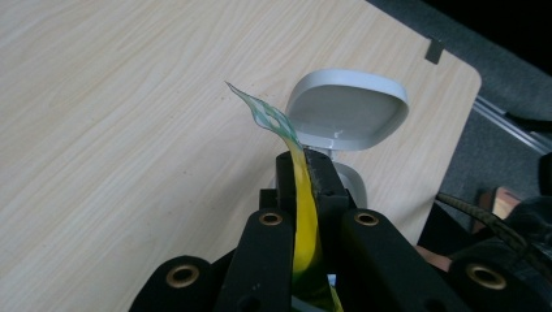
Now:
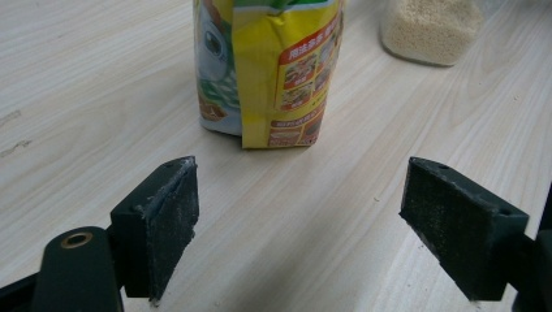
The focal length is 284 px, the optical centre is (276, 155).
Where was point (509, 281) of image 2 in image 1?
on the gripper
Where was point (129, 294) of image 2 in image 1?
on the gripper
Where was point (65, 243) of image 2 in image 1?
on the gripper
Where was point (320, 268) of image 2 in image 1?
out of view
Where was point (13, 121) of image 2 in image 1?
out of view
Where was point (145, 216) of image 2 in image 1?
on the gripper
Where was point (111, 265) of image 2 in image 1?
on the gripper
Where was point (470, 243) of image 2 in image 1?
on the gripper
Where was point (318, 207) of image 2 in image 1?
out of view
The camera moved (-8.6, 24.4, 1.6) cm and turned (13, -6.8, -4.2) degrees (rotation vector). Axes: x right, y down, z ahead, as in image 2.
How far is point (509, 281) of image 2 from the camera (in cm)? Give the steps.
In image 1: it moves with the camera, so can't triangulate
Depth by eye: about 6.7 cm
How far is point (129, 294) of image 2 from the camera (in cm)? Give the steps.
In image 1: it moves with the camera, so can't triangulate
Depth by eye: about 6.9 cm
